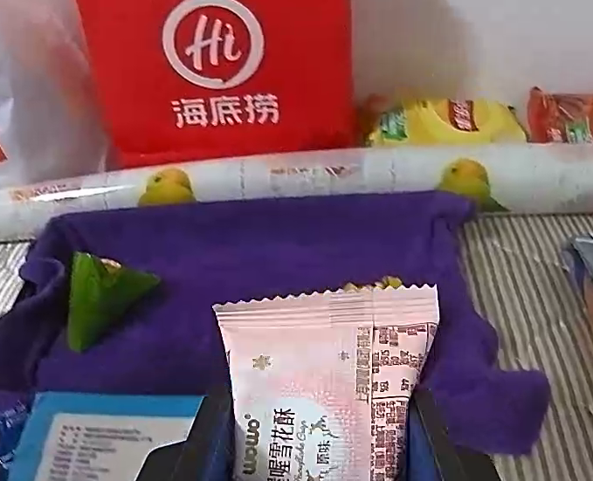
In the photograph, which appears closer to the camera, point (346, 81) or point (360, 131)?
point (346, 81)

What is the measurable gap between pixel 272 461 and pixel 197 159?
41.4cm

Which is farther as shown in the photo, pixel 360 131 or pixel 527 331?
pixel 360 131

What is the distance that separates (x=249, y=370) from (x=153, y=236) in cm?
34.8

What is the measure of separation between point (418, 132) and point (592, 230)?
18.5cm

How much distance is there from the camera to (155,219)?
44.5cm

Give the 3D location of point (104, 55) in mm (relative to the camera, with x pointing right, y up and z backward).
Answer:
(-167, 161, -428)

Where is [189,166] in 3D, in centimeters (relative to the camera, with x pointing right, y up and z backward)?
(-9.0, 6.3, -44.4)

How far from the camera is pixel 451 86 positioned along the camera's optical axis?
0.546m

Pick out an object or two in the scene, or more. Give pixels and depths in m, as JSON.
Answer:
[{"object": "purple cloth", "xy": [257, 248], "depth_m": 0.436}, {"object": "blue tissue pack", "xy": [82, 449], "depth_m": 0.240}, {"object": "red paper bag", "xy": [213, 21], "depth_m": 0.404}, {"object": "rolled fruit-print sheet", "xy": [327, 187], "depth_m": 0.434}, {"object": "green triangular snack", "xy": [99, 292], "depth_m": 0.360}, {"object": "pink snack packet", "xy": [335, 440], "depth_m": 0.104}]

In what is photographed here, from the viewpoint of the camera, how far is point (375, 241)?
0.420m

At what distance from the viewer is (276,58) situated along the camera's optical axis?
424 mm

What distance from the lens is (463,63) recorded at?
0.529 m

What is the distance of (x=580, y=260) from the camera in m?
0.374

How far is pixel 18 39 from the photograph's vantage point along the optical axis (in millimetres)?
412

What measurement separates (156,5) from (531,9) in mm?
367

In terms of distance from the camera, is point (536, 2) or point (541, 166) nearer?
point (541, 166)

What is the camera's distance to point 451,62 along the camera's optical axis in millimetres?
530
